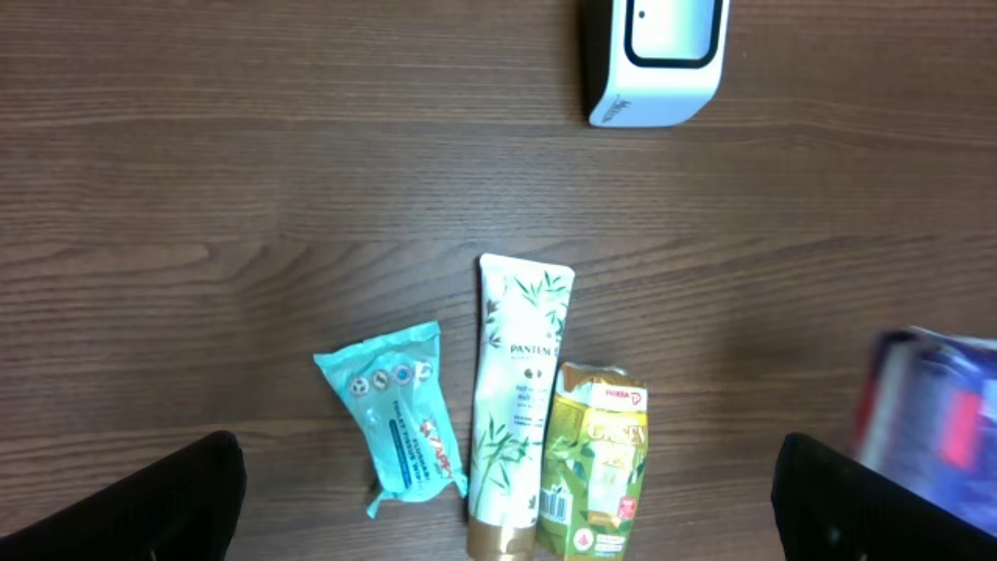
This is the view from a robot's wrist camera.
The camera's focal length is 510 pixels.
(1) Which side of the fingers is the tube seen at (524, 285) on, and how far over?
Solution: It's 17 millimeters to the right.
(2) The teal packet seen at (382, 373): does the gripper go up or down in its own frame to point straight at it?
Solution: It's down.
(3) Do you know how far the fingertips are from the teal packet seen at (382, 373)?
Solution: 261 millimeters away.
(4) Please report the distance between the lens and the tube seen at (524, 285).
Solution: The depth is 374 millimeters.
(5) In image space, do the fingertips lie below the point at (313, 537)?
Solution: No.
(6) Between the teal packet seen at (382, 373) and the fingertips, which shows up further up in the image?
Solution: The teal packet seen at (382, 373) is further up in the image.
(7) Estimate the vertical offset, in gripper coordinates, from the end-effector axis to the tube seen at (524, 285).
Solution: Move 95 millimeters down.
